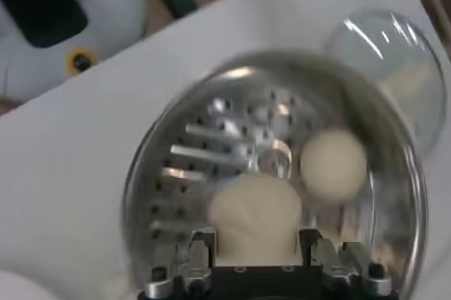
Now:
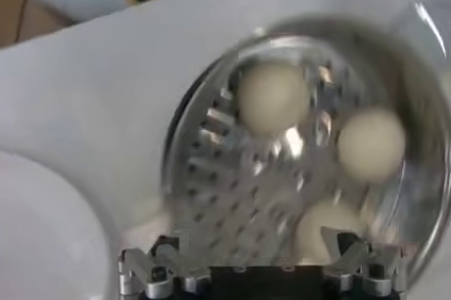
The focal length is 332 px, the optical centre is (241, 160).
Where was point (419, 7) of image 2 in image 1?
[347, 22]
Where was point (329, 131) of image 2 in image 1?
[290, 161]
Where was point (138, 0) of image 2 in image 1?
[80, 70]
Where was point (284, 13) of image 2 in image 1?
[220, 55]
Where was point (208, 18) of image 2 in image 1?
[147, 76]
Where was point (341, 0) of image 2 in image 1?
[272, 32]
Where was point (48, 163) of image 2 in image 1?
[4, 262]
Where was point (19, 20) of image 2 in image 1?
out of view
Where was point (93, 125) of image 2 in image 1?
[48, 209]
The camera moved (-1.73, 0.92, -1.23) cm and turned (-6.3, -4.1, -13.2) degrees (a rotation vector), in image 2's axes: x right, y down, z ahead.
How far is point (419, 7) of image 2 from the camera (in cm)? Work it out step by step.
Match in image 1: (347, 22)
Lens distortion: small
With the camera's turn undone = (347, 22) rotated by (6.3, 4.1, 13.2) degrees = (416, 6)
Parallax in x = 416 - 419 = -3 px, too small to triangulate
Estimated depth ≈ 54.8 cm
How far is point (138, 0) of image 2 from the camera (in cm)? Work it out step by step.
Match in image 1: (80, 70)
Lens distortion: small
With the camera's turn undone = (80, 70) rotated by (6.3, 4.1, 13.2) degrees = (131, 0)
Parallax in x = 131 - 138 = -7 px, too small to triangulate
Estimated depth ≈ 90.7 cm
